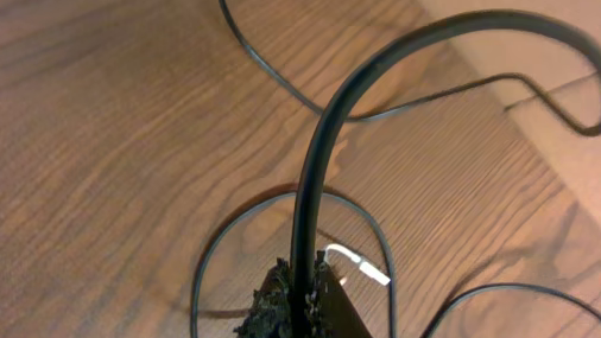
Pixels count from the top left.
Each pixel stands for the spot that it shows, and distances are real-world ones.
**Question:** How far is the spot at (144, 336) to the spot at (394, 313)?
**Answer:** Roughly 19.0 cm.

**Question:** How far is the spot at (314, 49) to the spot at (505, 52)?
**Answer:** Roughly 17.0 cm.

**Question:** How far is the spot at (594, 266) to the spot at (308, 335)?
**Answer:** Roughly 42.6 cm.

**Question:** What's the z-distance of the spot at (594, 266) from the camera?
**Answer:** 37.9 cm, roughly.

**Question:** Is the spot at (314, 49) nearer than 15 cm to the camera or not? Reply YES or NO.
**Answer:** NO

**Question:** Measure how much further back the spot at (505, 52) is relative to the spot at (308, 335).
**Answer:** Depth difference is 27.5 cm.

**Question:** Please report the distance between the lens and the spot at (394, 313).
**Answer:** About 31.3 cm from the camera.

